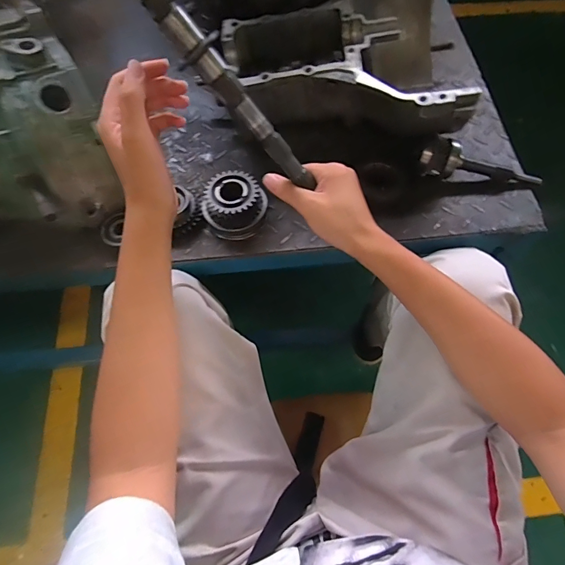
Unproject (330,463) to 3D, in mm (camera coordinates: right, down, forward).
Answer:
(65, 241, 498)

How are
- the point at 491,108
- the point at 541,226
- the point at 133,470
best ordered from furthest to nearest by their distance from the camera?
1. the point at 491,108
2. the point at 541,226
3. the point at 133,470

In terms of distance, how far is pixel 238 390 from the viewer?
0.433m

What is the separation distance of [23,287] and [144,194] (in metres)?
0.315

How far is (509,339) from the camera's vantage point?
32.3 centimetres

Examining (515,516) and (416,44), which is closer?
(515,516)

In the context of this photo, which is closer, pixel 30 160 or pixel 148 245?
pixel 148 245

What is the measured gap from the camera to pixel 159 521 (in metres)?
0.288

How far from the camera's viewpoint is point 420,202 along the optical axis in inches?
19.96

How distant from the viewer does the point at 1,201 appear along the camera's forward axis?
48.7 centimetres

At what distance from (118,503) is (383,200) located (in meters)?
0.430

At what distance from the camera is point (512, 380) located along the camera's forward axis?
0.321 m

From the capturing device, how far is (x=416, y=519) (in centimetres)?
39.4

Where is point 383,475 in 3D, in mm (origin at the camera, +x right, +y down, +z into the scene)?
(116, 221, 425)

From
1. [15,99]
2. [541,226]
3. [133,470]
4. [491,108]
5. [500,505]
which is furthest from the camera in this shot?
[491,108]

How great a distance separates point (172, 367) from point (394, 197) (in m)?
0.345

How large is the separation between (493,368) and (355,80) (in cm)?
34.7

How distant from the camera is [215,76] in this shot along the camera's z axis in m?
0.323

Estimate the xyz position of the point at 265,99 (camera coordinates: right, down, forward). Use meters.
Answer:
(-0.020, -0.237, 0.497)

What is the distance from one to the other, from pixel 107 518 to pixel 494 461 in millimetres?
356

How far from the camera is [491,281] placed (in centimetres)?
39.3

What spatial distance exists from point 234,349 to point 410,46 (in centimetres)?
52.7

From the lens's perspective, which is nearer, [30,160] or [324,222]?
[324,222]
